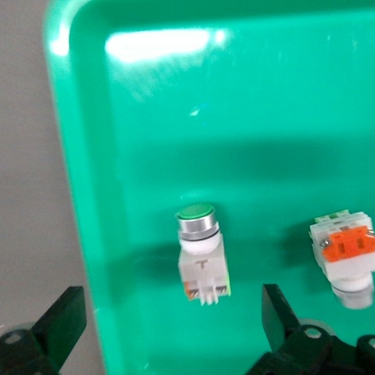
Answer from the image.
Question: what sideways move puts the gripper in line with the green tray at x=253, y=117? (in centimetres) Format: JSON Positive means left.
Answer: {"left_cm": -5.0}

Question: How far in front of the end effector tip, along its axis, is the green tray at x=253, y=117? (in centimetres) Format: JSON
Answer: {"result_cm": 4.5}

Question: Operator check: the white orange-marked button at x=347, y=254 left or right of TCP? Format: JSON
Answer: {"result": "right"}

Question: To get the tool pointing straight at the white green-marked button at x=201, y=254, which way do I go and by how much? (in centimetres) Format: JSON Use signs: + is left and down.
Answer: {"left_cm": -1.6, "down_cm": -1.7}

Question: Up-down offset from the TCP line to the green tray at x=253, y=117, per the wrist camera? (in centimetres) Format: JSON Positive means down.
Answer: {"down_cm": -10.7}

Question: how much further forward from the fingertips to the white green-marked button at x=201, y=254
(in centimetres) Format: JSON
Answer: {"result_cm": 3.5}

